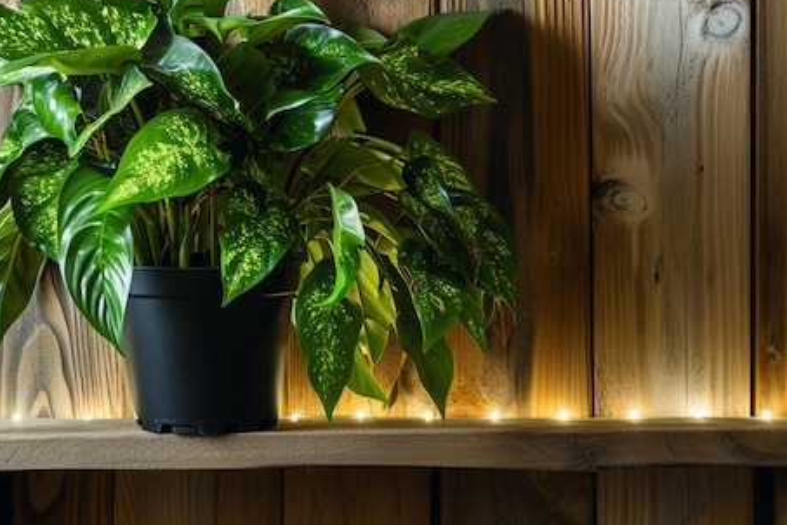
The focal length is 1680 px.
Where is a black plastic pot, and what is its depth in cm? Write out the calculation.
Pixel: (205, 350)
Edge pixels: (124, 346), (284, 353)
Size in the image = √((284 − 124)² + (353 − 346)²) = 160 px
Physical size ≈ 13.7 cm
Distance from the camera = focal length × physical size ÷ size in the image = 1680 × 13.7 ÷ 160 = 143.8 cm
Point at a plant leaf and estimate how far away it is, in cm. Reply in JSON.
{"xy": [58, 25], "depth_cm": 134.4}
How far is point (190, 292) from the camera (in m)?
1.417
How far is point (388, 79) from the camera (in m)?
1.416
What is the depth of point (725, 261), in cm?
161.5
